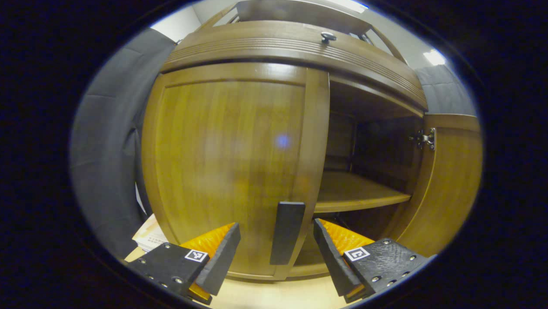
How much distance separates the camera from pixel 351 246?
0.070 meters

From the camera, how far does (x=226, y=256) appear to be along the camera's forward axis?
7.9 centimetres

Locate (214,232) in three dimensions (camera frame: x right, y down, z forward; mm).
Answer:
(-55, 81, 101)

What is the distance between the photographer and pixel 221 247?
8.0cm

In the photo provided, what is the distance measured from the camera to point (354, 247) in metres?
0.066

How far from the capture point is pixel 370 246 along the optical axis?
0.188 feet

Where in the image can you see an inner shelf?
(358, 193)

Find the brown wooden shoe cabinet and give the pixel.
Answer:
(297, 46)

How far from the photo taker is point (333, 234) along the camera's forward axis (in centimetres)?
9.4

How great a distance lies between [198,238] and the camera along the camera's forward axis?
87mm

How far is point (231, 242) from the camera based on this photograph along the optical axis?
0.100 m

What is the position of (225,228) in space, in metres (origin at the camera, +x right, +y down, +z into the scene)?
(-0.047, 0.081, 0.111)
